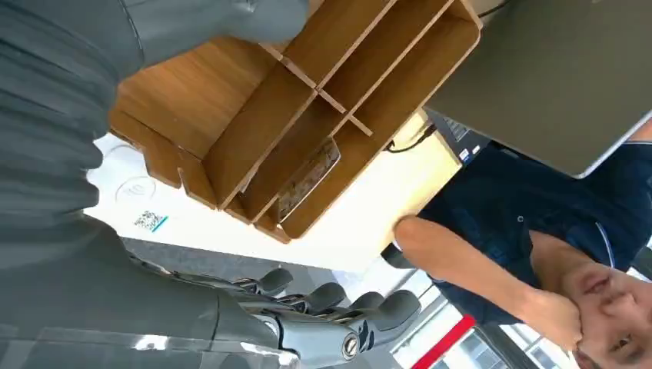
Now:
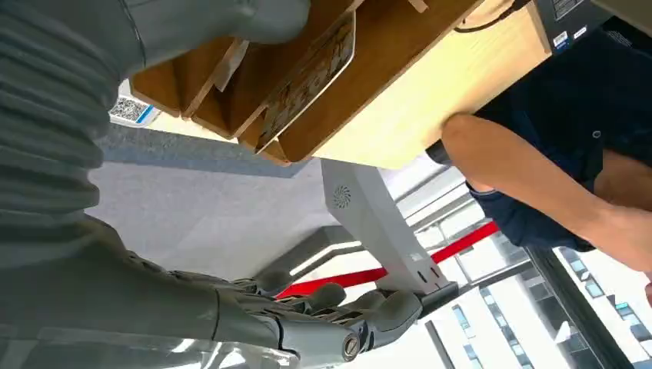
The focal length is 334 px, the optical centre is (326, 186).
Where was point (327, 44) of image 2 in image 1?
[318, 155]
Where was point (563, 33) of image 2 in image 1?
[465, 150]
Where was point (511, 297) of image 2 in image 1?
out of view
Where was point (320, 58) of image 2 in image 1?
[315, 163]
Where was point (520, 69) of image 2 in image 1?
[443, 178]
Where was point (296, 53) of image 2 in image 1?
[297, 162]
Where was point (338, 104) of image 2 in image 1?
[324, 194]
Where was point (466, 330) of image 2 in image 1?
out of view
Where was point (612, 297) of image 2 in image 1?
out of view
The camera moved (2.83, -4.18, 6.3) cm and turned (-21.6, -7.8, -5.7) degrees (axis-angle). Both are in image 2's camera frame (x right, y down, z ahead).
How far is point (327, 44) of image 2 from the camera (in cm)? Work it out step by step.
Same point in image 1: (318, 155)
Lens distortion: small
Corrected for the turn = (318, 155) rotated by (21.6, 7.8, 5.7) degrees = (376, 17)
Parallax in x = 376 - 327 = 49 px
Pixels from centre = 376 - 326 = 50 px
Depth = (focal length * move right - pixels from centre * move ahead) / parallax = (334 * 2.83 - 50 * 6.3) / 49 = (945.22 - 315) / 49 = 630.22 / 49 = 12.9 cm
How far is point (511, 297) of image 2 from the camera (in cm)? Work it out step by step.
Same point in image 1: out of view, so can't triangulate
Depth by eye ~ 327.4 cm
